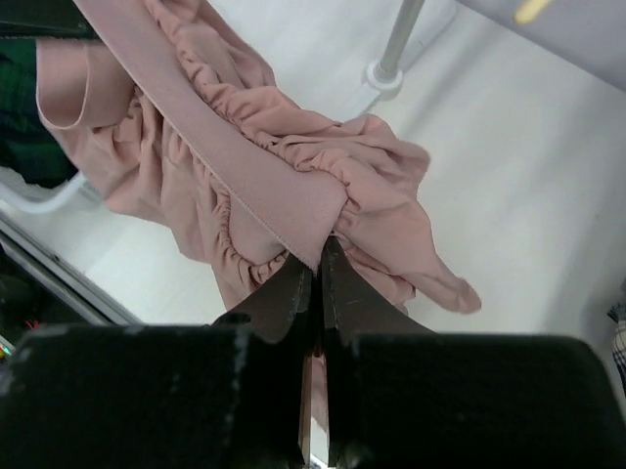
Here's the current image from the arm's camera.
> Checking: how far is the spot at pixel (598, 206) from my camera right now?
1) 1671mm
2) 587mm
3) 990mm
2
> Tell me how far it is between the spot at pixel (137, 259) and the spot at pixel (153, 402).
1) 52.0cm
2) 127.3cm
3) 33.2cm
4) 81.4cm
1
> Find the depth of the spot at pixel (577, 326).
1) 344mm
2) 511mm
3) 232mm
2
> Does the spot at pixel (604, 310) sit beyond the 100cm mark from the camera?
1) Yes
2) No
2
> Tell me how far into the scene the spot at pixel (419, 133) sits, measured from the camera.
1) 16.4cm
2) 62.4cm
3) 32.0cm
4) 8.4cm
2
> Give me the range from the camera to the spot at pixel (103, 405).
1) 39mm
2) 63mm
1
